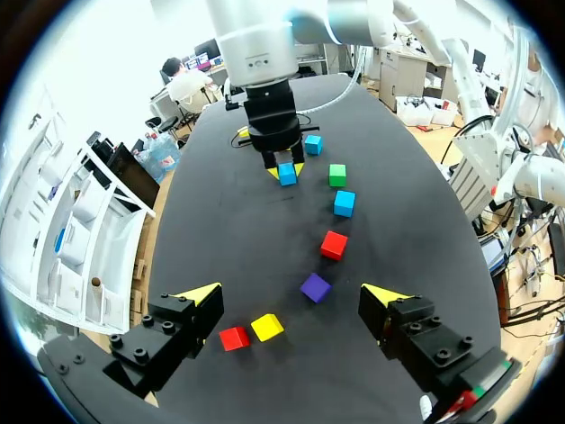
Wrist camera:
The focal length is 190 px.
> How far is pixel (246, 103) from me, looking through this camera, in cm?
22.7cm
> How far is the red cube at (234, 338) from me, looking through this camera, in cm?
21.3cm
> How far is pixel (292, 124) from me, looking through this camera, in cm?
22.6cm
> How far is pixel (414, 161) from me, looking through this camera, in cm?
34.1cm
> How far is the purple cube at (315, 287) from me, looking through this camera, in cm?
23.1cm
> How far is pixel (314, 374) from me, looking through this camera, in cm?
18.6cm
